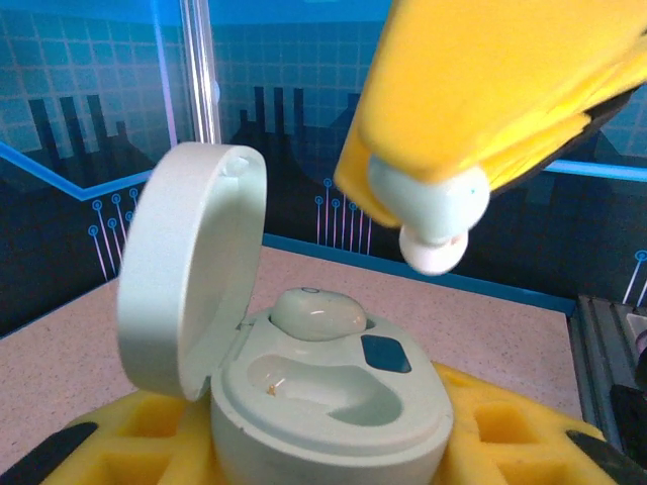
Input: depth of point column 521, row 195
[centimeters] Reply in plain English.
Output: It's 62.0 cm away.
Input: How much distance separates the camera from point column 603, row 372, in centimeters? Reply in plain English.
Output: 47.4 cm, roughly.
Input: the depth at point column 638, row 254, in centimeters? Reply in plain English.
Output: That's 57.9 cm.
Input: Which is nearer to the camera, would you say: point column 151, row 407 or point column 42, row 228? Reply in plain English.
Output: Point column 151, row 407 is nearer.
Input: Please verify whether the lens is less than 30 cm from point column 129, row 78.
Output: no
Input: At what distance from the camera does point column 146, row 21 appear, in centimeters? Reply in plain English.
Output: Estimated at 66.5 cm.
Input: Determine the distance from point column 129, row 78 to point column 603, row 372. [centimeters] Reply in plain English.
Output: 81.9 cm or so.
